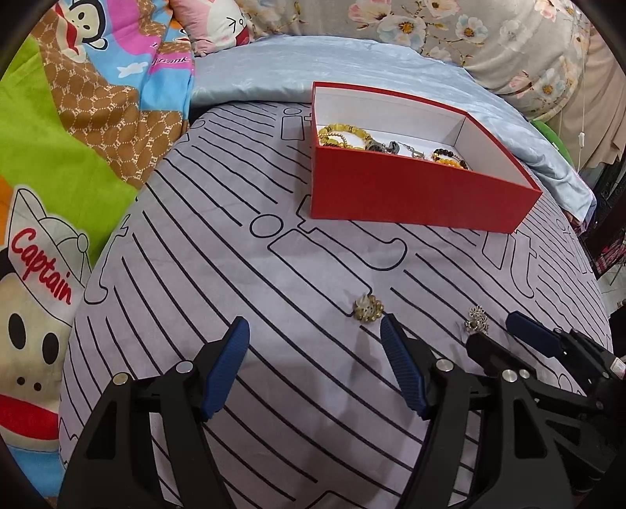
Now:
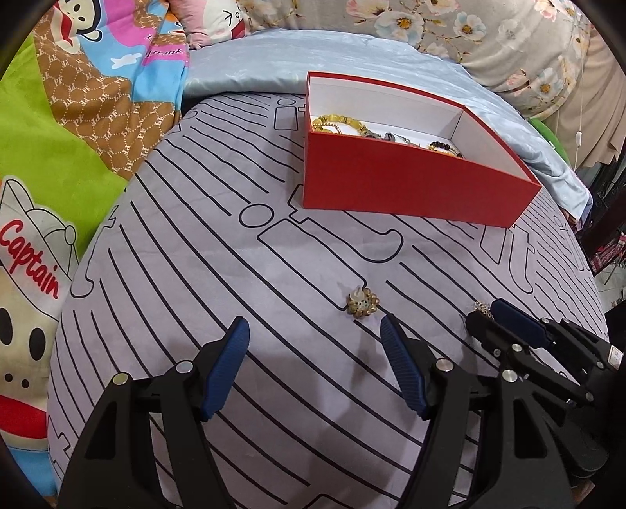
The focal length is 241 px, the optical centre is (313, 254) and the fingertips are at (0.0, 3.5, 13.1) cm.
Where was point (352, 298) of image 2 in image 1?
[358, 304]
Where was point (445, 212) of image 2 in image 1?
[448, 219]
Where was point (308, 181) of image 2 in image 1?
[315, 192]
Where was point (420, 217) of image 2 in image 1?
[423, 226]
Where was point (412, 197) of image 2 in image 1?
[415, 206]
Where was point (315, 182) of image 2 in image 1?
[323, 193]
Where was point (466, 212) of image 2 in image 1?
[468, 220]
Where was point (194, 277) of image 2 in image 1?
[207, 285]
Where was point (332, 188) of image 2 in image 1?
[338, 199]
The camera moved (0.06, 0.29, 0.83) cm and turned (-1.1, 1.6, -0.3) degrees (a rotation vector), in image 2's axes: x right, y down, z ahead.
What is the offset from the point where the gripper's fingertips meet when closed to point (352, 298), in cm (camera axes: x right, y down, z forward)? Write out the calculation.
In image 1: (358, 304)
Lens distortion: small
With the camera's turn undone = (358, 304) rotated by (1.1, -1.6, 0.3) degrees = (351, 299)
Disparity in x = 351 − 352 = -1 px, too small to triangulate
Depth by eye ≈ 14.5 cm
Right of the camera = (x − centre x) × depth / focal length = (352 − 313) × 14.5 / 241 = 2.3 cm
Down from the camera = (y − centre y) × depth / focal length = (298 − 254) × 14.5 / 241 = 2.6 cm
From the fingertips = (right, down, depth) − fingertips = (2.3, 2.6, 14.5) − (0.0, 3.5, 13.1) = (2.3, -0.9, 1.4) cm
If I closed now, would that point be between the fingertips? no
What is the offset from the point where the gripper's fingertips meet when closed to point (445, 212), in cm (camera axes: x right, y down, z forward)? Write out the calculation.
In image 1: (448, 219)
Lens distortion: too large to triangulate
Depth by eye ≈ 18.5 cm
Right of the camera ≈ 11.5 cm
Down from the camera ≈ -3.7 cm
From the fingertips = (right, down, depth) − fingertips = (11.5, -3.7, 18.5) − (0.0, 3.5, 13.1) = (11.5, -7.2, 5.4) cm
If I closed now, would that point be between the fingertips? no
